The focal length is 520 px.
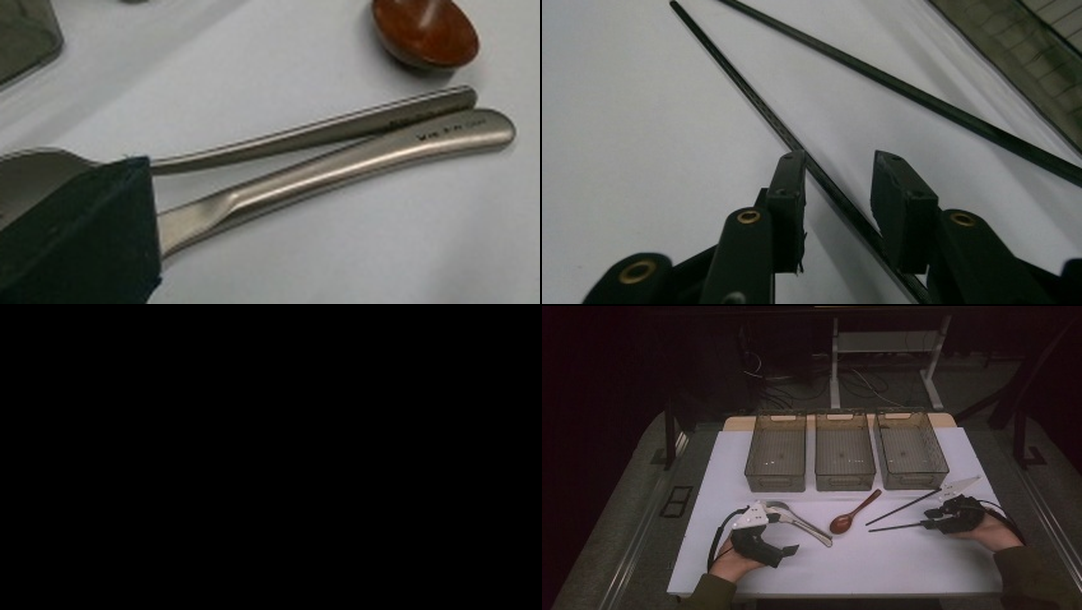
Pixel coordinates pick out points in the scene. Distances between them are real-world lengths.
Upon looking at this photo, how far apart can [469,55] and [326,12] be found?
0.067m

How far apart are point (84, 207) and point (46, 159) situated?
0.086m

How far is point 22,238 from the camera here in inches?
2.69

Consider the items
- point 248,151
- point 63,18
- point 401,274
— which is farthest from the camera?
point 63,18

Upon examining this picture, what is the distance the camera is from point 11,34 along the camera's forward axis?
0.610 feet

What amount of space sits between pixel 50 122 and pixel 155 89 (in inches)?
1.40

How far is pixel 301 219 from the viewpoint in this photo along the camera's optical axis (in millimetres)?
161

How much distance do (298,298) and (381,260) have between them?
2.7cm

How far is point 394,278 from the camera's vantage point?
5.83 inches

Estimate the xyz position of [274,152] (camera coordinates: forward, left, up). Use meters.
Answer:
(0.176, -0.002, 0.000)

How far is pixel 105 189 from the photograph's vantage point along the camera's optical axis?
7.8 centimetres

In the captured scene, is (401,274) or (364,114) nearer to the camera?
(401,274)

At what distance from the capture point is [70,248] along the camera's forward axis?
0.069 metres

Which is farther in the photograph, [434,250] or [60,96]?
[60,96]

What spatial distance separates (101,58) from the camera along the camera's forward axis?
206 millimetres

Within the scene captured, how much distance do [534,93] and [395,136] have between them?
0.230ft

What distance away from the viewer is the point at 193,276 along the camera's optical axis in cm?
15.0

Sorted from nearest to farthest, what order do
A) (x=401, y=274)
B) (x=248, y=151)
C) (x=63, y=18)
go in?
(x=401, y=274), (x=248, y=151), (x=63, y=18)

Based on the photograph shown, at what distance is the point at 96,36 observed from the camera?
21.3 cm

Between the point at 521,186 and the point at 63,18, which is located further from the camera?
the point at 63,18

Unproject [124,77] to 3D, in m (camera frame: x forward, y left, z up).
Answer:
(0.199, 0.052, 0.028)

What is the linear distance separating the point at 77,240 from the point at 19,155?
8.9 cm

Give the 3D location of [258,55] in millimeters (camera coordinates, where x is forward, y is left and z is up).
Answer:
(208, 4, 38)
